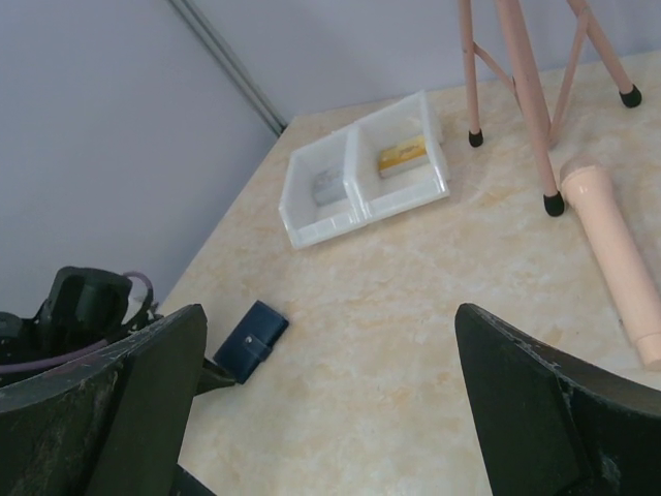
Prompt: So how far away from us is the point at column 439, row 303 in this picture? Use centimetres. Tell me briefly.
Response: It's 50.4 centimetres away.

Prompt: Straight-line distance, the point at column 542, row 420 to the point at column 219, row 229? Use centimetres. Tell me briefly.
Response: Estimated: 85.4 centimetres.

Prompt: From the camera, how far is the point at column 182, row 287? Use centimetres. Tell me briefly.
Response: That's 83.5 centimetres.

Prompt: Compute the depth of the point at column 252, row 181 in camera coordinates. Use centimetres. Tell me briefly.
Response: About 95.2 centimetres.

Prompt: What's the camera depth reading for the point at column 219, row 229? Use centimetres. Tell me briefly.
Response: Approximately 89.6 centimetres.

